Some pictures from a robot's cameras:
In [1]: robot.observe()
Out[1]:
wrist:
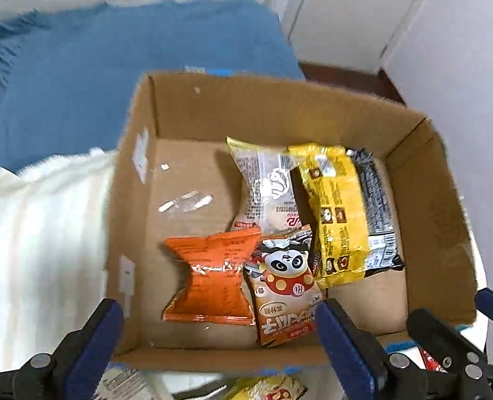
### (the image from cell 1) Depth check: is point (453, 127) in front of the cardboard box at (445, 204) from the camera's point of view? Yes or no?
no

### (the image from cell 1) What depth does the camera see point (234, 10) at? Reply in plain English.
About 116.3cm from the camera.

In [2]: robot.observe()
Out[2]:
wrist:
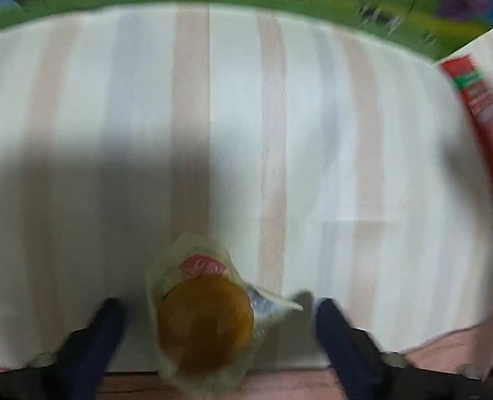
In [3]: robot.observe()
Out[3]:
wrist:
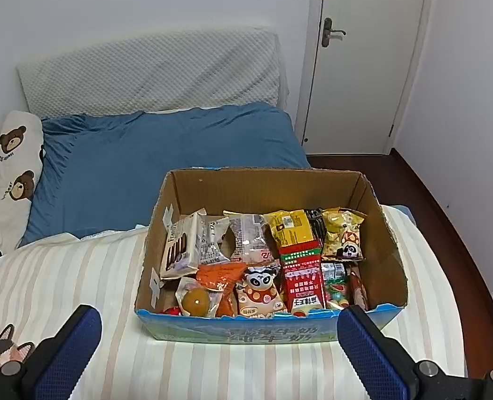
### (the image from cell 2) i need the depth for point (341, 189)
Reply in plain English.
13.6cm from the camera.

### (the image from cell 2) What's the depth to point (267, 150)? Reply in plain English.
13.2cm.

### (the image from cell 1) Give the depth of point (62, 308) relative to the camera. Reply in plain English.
Point (62, 308) sits about 21.0cm away.

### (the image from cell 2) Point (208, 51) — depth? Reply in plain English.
About 13.2cm.

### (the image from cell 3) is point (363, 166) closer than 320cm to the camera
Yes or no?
yes

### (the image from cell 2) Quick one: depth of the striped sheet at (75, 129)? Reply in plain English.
11.5cm or so.

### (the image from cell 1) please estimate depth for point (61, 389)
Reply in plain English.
I'd estimate 5.4cm.

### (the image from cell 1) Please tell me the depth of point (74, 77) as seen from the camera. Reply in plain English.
It's about 68.1cm away.

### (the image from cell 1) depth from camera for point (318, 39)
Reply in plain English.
It's roughly 180.3cm from the lens.

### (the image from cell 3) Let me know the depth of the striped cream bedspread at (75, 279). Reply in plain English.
It's 36.2cm away.

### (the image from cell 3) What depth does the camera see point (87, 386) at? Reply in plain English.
Looks like 26.9cm.

